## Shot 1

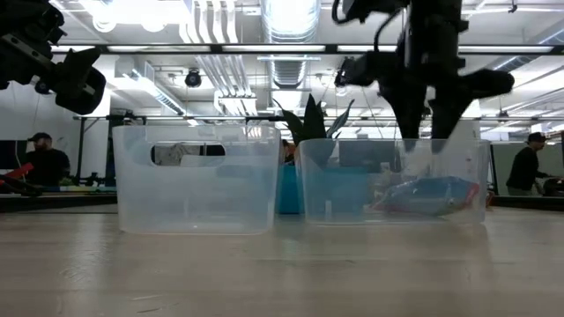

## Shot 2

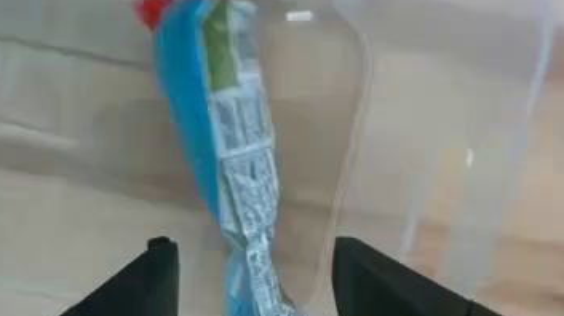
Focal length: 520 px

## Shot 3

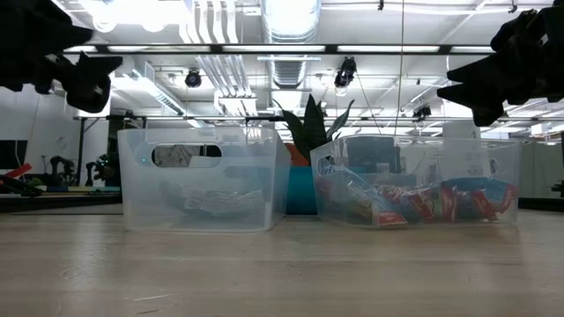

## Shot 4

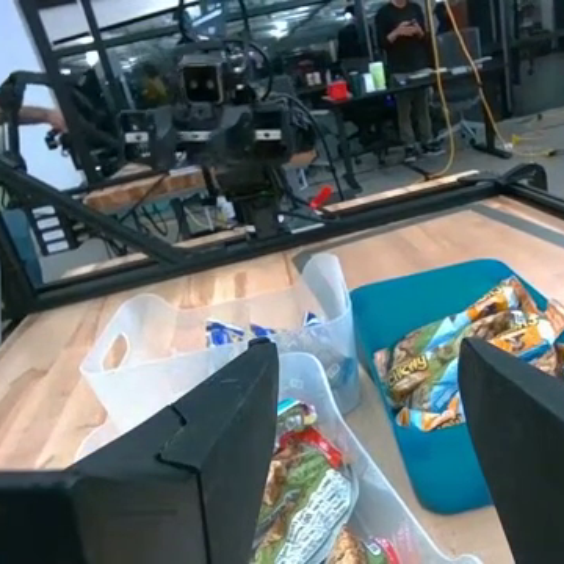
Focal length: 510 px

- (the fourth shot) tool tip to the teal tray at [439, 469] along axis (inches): 4.6
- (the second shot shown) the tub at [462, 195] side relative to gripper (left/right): right
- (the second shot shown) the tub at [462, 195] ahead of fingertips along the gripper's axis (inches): 3.0
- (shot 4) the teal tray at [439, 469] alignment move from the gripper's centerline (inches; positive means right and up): [+1.8, -5.0]
